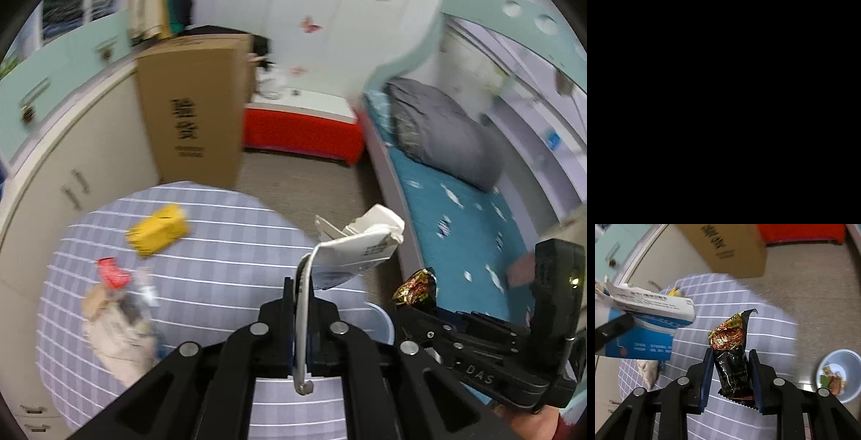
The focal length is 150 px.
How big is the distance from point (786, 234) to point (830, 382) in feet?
3.905

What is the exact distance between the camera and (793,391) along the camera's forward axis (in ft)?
0.227

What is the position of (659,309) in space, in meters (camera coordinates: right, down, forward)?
(-0.069, -0.021, 0.139)

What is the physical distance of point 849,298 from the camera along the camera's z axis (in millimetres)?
782

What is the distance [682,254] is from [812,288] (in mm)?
1006

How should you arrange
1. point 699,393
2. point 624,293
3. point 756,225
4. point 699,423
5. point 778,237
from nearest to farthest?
point 699,393, point 624,293, point 699,423, point 756,225, point 778,237

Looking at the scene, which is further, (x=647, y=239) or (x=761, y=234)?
(x=761, y=234)

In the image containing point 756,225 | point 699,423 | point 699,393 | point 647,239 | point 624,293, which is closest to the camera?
point 699,393

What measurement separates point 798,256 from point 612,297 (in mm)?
1374

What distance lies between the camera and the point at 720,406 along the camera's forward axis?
0.852 feet

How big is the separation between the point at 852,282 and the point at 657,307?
1.248m

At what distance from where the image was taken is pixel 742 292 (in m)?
0.329

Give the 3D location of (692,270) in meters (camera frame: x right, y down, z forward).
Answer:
(-0.288, -0.481, 1.093)

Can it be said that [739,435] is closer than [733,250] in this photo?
Yes

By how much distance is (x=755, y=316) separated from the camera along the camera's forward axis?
11.53 inches

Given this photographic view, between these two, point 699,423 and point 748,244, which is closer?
point 699,423

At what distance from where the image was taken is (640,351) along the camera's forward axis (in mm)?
163

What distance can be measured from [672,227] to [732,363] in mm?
1124

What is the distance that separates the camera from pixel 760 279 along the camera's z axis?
119.1cm

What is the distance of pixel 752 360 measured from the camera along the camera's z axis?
0.104 metres

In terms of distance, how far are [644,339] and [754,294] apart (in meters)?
0.242

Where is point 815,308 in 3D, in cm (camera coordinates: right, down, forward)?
(60.4, -15.1, 89.5)

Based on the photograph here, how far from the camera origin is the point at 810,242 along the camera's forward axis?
1.064 m
